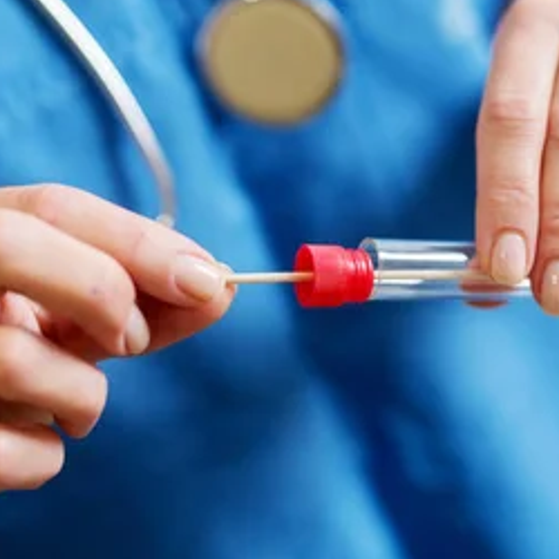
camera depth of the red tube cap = 43.9 cm
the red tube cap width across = 1.7 cm
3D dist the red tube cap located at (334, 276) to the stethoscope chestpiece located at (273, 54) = 8.2 cm
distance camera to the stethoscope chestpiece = 48.5 cm
